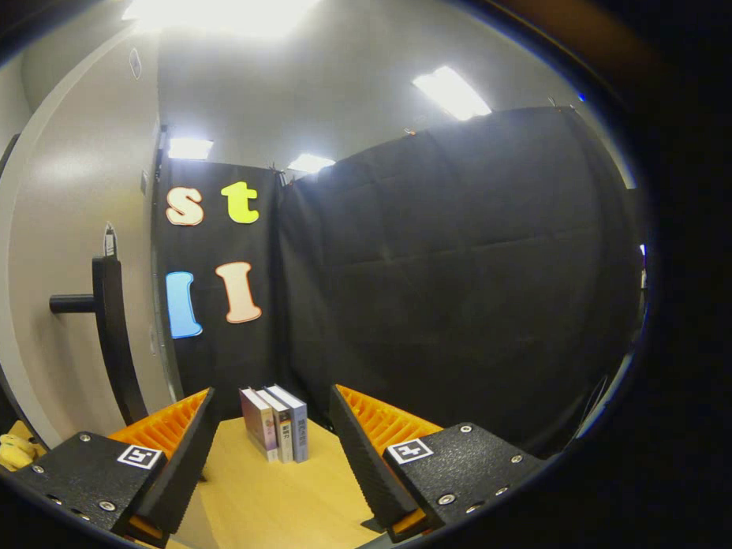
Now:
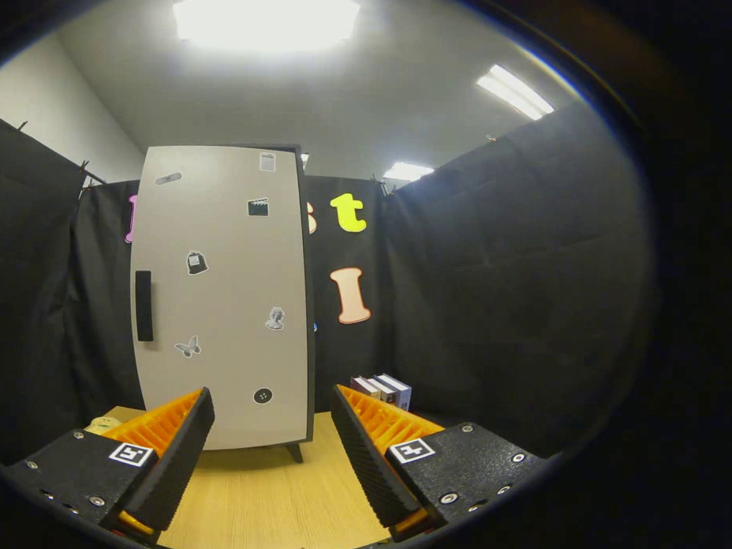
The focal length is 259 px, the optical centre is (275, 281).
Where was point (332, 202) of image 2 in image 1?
[223, 190]
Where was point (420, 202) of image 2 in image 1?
[318, 194]
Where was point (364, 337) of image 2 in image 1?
[254, 337]
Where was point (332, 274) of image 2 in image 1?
[218, 269]
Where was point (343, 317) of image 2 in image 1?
[231, 316]
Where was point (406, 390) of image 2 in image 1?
[300, 406]
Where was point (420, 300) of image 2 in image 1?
[315, 297]
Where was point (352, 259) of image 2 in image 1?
[240, 253]
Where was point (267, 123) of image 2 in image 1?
[174, 106]
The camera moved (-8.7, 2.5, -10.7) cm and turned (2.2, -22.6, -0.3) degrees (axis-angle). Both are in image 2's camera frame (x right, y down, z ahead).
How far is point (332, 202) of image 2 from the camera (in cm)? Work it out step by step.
Match in image 1: (223, 190)
Lens distortion: too large to triangulate
Depth by eye ≈ 140.5 cm
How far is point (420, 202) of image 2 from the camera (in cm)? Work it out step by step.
Match in image 1: (318, 194)
Lens distortion: too large to triangulate
Depth by eye ≈ 114.0 cm
